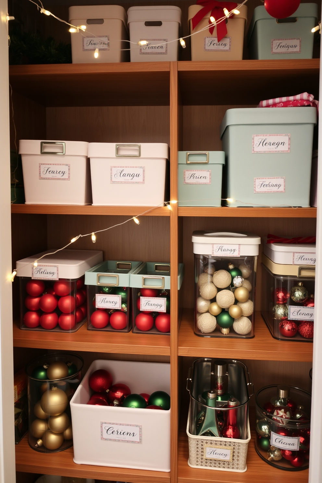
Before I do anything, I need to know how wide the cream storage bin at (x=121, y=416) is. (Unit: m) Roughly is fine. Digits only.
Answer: 0.30
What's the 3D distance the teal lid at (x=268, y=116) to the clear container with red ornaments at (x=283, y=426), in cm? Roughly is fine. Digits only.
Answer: 90
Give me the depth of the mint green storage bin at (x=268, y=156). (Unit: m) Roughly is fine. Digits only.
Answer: 1.39
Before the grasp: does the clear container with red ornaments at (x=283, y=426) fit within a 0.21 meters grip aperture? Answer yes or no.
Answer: Yes.
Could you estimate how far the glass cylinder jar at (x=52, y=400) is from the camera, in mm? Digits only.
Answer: 1539
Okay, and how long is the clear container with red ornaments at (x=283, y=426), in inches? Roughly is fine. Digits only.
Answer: 10
